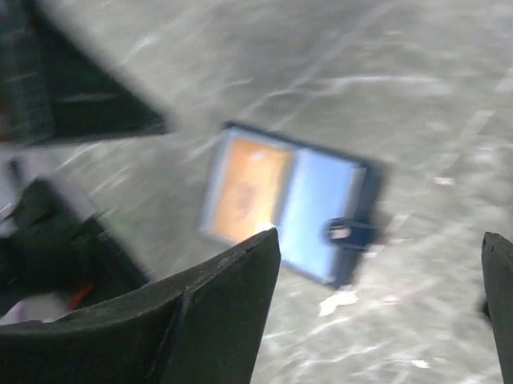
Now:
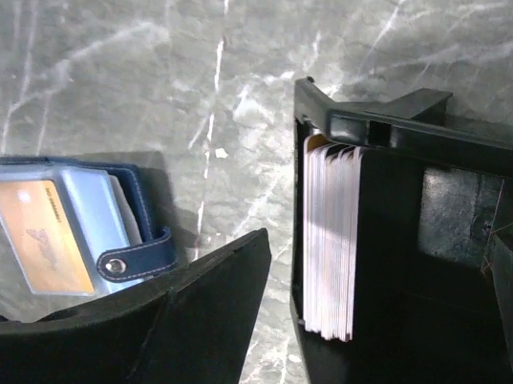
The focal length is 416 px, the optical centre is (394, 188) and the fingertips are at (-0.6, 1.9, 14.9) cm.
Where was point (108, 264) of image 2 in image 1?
[336, 227]
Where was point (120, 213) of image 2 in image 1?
[349, 196]
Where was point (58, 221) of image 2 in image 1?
[269, 183]
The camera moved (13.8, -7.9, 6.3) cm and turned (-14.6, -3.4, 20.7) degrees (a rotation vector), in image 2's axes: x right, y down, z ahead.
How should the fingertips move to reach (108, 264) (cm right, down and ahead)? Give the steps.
In image 1: (336, 227)
Lens distortion: small
Without the rotation = (336, 227) rotated by (14.6, 3.4, -20.7) degrees = (359, 136)
Shift in x = 359 − 108 = 251 px
Pixels from centre = 359 − 394 = -35 px
Depth = (focal length × move right − pixels from centre × move ahead) / shift = (416 × 13.8 − (-35) × 6.3) / 251 = (5740.8 − (-220.5)) / 251 = 5961.3 / 251 = 23.8 cm
Right of the camera ≈ -16.6 cm
Down from the camera ≈ 4.4 cm
Offset = (right, down, depth) − fingertips = (-16.6, 4.4, 23.8) − (-0.6, 1.9, 14.9) = (-16.0, 2.5, 8.9) cm
Between the fingers? no
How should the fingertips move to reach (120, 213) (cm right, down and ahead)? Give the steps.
In image 1: (349, 196)
Lens distortion: small
Without the rotation = (349, 196) rotated by (14.6, 3.4, -20.7) degrees = (359, 102)
Shift in x = 359 − 120 = 239 px
Pixels from centre = 359 − 394 = -35 px
Depth = (focal length × move right − pixels from centre × move ahead) / shift = (416 × 13.8 − (-35) × 6.3) / 239 = (5740.8 − (-220.5)) / 239 = 5961.3 / 239 = 24.9 cm
Right of the camera ≈ -16.6 cm
Down from the camera ≈ 1.5 cm
Offset = (right, down, depth) − fingertips = (-16.6, 1.5, 24.9) − (-0.6, 1.9, 14.9) = (-16.0, -0.4, 10.0) cm
Between the fingers? no
